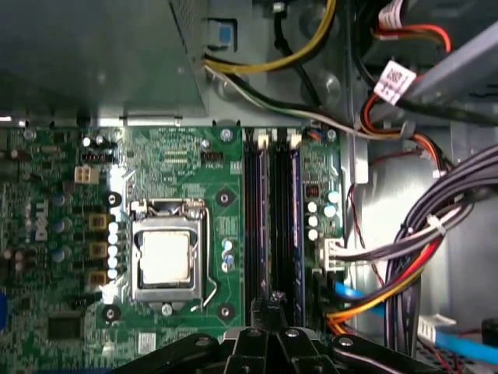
[request] Please compute the straight-line distance between the memory sockets at (260, 218) and the white tag at (398, 81). Round it.
[reply] Going straight from the memory sockets at (260, 218) to the white tag at (398, 81) covers 4 in.
[request] Planning a pinch grasp: is the white tag at (398, 81) narrower than the 0.97 in finger gap? Answer yes or no.
[reply] Yes
